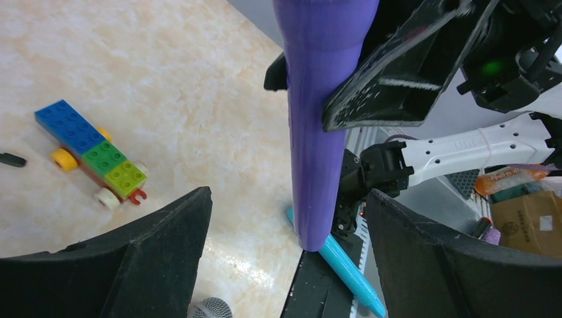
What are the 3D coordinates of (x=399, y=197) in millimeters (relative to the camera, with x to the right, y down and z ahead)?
(271, 92, 677)

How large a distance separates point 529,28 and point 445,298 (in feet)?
0.779

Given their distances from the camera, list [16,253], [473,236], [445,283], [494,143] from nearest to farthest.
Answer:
[445,283] < [16,253] < [494,143] < [473,236]

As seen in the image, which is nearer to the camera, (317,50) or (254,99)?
(317,50)

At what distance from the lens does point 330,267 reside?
48.4 centimetres

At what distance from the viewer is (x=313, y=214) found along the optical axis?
20.5cm

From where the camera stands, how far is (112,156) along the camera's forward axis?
0.323 meters

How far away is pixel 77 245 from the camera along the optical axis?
7.9 centimetres

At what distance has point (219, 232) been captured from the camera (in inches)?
16.05

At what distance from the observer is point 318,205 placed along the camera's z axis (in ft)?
0.647

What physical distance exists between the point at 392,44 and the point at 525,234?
316.7cm

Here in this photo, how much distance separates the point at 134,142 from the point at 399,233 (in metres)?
0.386

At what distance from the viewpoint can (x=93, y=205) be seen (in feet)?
1.104

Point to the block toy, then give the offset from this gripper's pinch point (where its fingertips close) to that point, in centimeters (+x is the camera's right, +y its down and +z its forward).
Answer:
(93, 156), offset (-21.3, -2.3, 16.5)

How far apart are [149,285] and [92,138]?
0.980 feet

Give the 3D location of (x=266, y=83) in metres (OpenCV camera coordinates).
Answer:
(-0.010, -0.040, 0.150)

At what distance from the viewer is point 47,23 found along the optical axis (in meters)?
0.394
